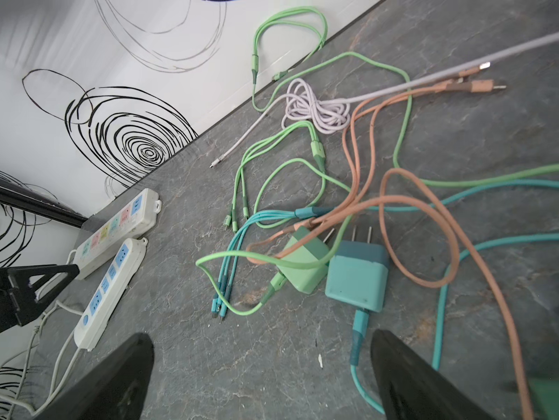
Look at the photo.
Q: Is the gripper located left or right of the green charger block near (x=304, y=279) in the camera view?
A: left
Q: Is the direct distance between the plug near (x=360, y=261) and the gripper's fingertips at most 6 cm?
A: no
